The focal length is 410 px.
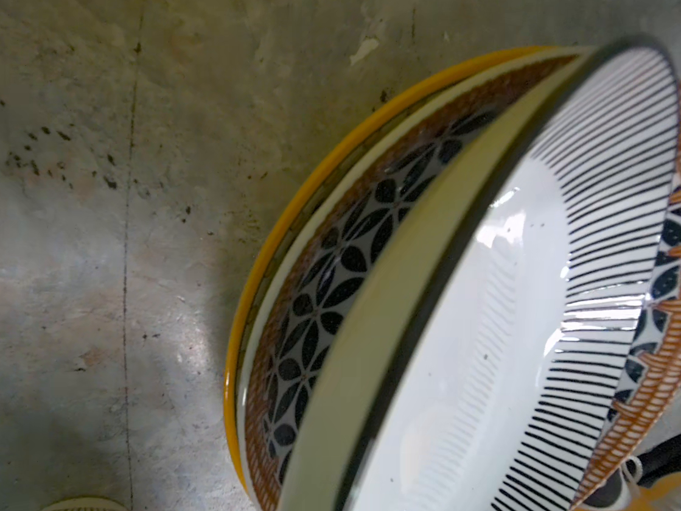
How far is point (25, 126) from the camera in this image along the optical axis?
0.11 m

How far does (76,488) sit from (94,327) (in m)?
0.07

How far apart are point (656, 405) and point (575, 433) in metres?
0.04

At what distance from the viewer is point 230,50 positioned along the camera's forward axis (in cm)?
13.2

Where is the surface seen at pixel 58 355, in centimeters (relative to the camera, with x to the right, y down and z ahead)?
(-10.4, 3.4, 13.4)

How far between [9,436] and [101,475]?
4.0 centimetres

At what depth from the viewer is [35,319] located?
127 mm

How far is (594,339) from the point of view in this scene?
0.19 m

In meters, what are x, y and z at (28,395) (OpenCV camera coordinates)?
(-0.117, 0.049, 0.133)

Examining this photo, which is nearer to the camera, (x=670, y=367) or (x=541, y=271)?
(x=541, y=271)

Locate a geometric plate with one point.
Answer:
(330,282)

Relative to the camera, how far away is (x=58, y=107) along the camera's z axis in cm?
11.6

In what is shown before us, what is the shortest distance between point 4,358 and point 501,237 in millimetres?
177

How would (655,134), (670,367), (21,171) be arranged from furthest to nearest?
(670,367) → (655,134) → (21,171)

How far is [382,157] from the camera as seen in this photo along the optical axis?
0.372 ft

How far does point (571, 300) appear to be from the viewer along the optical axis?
18.5 cm

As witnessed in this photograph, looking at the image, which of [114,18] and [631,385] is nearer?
[114,18]

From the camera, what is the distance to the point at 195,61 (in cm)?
12.9
